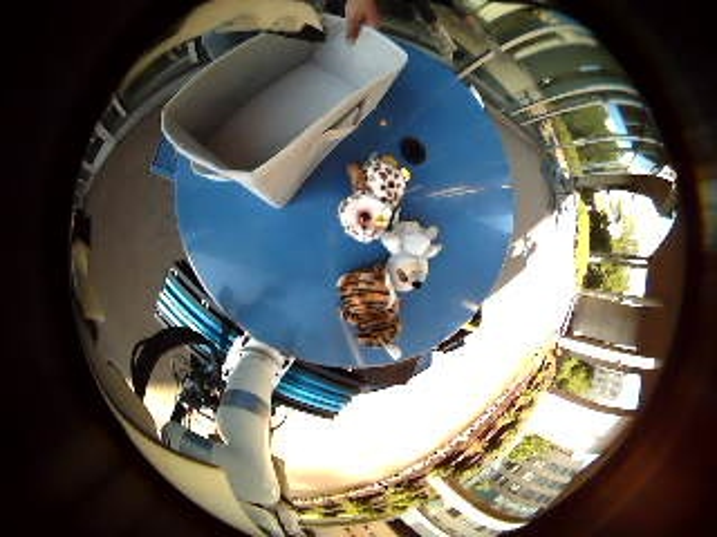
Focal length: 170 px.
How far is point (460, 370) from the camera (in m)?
1.861
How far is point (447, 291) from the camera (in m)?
0.451
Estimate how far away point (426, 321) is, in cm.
42.9
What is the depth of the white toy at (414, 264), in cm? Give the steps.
Real size ≈ 13.2 cm
Edge pixels: (408, 223), (418, 287)
Size in pixels = √((418 − 408)² + (287 − 223)²) = 65 px
Distance = focal length × real size / size in pixels = 170 × 13.2 / 65 = 34.5 cm
